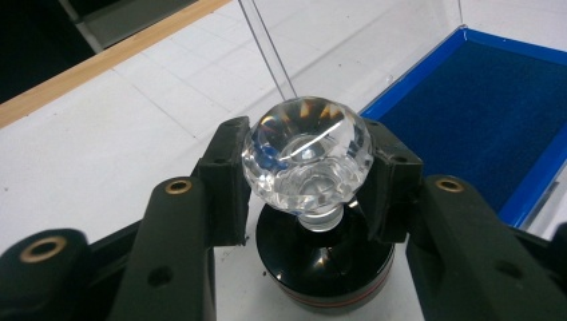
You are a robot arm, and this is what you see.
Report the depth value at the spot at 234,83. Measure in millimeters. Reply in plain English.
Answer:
Around 221 mm.
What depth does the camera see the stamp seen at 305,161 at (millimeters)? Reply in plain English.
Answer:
Depth: 83 mm.
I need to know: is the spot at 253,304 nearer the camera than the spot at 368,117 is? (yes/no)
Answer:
yes
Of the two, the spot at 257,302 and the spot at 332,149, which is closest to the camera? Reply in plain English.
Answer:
The spot at 332,149 is in front.
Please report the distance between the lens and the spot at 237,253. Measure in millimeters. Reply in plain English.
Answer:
About 133 mm from the camera.
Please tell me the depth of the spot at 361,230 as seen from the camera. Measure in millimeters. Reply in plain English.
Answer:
The depth is 100 mm.
